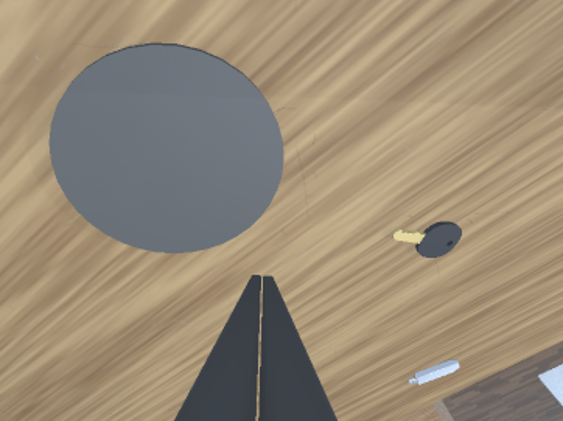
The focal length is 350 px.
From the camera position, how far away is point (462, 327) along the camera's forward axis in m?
0.291

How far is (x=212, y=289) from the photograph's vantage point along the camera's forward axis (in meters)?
0.202

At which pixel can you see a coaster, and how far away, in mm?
(167, 148), 144 mm

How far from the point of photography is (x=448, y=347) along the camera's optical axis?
30.7 centimetres

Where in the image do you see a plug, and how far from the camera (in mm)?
(434, 372), 318 mm

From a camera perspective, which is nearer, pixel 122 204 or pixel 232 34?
pixel 232 34

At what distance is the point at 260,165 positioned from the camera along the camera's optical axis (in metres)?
0.159

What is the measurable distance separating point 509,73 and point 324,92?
0.085 m

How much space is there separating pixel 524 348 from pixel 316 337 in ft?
0.743

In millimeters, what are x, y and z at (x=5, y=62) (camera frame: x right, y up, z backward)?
(-95, 50, -118)

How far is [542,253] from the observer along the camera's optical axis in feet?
0.836

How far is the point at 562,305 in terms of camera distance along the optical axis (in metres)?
0.306

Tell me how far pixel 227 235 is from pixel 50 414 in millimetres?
206

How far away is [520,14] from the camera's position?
15.3 cm

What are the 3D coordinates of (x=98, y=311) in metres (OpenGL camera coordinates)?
(-0.106, -0.058, -0.191)

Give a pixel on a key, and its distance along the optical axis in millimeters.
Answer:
[433, 238], 215 millimeters

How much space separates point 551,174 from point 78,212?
250mm

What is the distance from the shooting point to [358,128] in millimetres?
165
